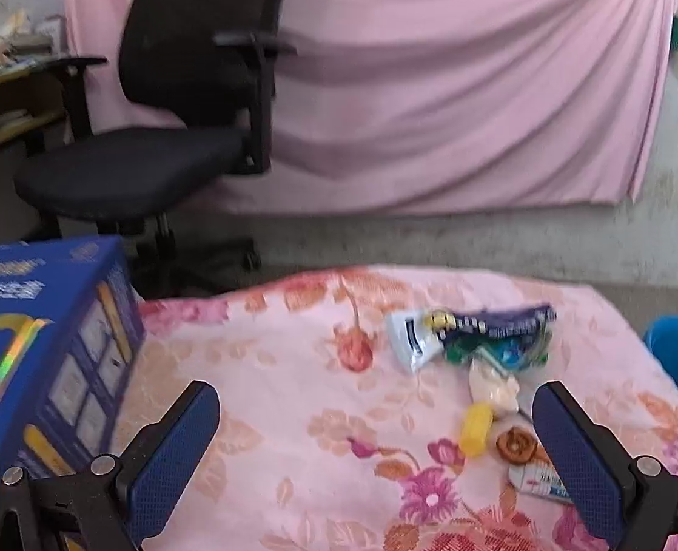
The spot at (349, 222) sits 1166 millimeters from the camera.
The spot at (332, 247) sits 1215 millimeters from the camera.
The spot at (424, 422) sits 196 millimeters from the camera.
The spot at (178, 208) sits 1006 millimeters from the camera.
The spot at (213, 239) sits 1185 millimeters from the camera.
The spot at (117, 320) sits 185 millimeters from the camera.
